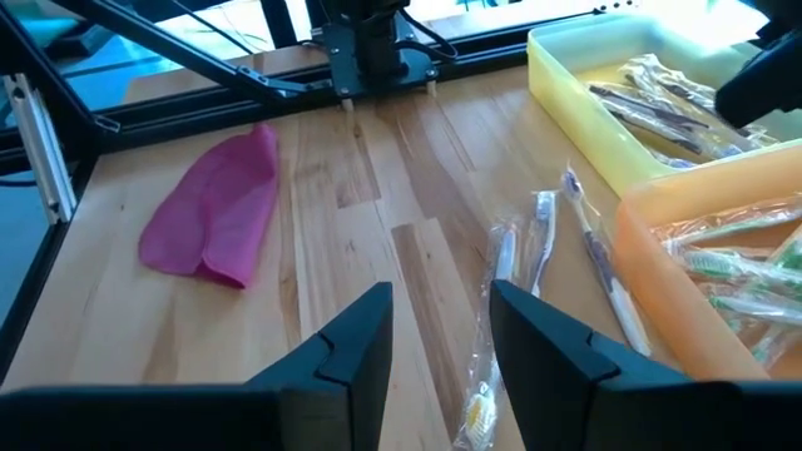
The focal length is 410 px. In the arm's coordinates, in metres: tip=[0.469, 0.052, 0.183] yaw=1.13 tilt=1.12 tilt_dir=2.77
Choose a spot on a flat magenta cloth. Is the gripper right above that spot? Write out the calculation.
Flat magenta cloth: pixel (213, 219)
Going straight down, the gripper lands: below the picture
Offset right in the picture ≈ -0.224 m
Offset up in the picture ≈ 0.207 m
Picture right, in the arm's axes = (cos(yaw), sin(yaw)) = (cos(1.13), sin(1.13)) = (0.427, 0.904)
Picture up, in the arm's axes = (-sin(yaw), cos(yaw)) = (-0.904, 0.427)
Move = offset right · picture right + offset up · picture up = -0.224 · (0.427, 0.904) + 0.207 · (-0.904, 0.427) = (-0.283, -0.114) m
New position = tip + move = (0.469, 0.052) + (-0.283, -0.114) = (0.186, -0.062) m
Distance to move = √((-0.283)² + (-0.114)²) = 0.305 m
Lined up (within 0.02 m)? 0.305 ≥ 0.02, so no
